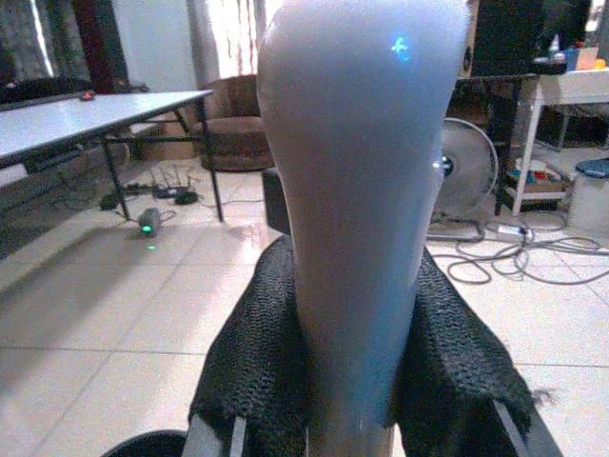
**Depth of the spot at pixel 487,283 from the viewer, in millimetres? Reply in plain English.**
The range from the camera to the spot at pixel 487,283 is 1320 millimetres.

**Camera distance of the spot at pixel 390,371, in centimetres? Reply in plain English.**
The spot at pixel 390,371 is at a depth of 6.5 centimetres.

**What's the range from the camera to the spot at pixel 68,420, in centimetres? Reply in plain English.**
In camera coordinates, the spot at pixel 68,420 has a depth of 91.8 centimetres.

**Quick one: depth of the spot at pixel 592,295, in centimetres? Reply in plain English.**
The z-distance from the camera to the spot at pixel 592,295 is 123.9 centimetres.

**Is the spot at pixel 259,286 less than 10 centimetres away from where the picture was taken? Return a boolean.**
True

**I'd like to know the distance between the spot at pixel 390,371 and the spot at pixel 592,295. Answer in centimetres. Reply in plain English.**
Straight-line distance, the spot at pixel 390,371 to the spot at pixel 592,295: 149.1 centimetres.

